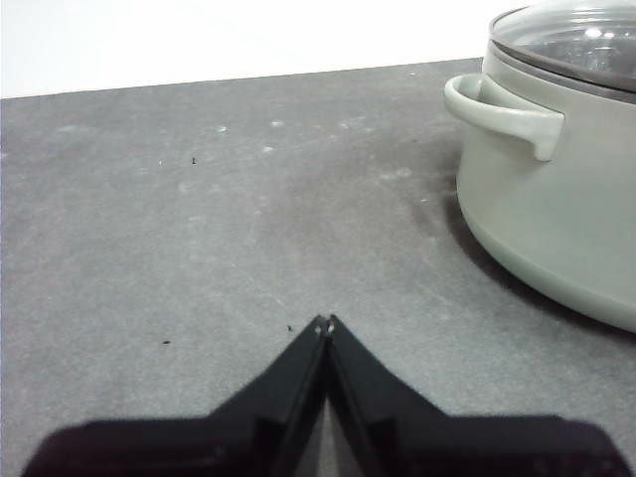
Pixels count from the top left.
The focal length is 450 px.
Q: the bare grey table located at (199, 219) or the pot located at (556, 219) nearer to camera
a) the pot
b) the bare grey table
A: a)
Q: Range to the point at (126, 302)?
a) 11.8 in
b) 5.8 in
A: a)
Q: how far is it the point at (440, 225) to the pot located at (556, 219)
a) 5.0 in
b) 3.1 in
A: a)
Q: Find the depth of the point at (530, 73).
a) 9.3 in
b) 6.5 in
A: a)
Q: Find how much deeper the point at (440, 225) is than the point at (610, 326) in this image.
a) 5.7 in
b) 3.6 in
A: b)
Q: Which is the more faraway one, the point at (33, 398) or the point at (349, 162)?
a) the point at (349, 162)
b) the point at (33, 398)
A: a)
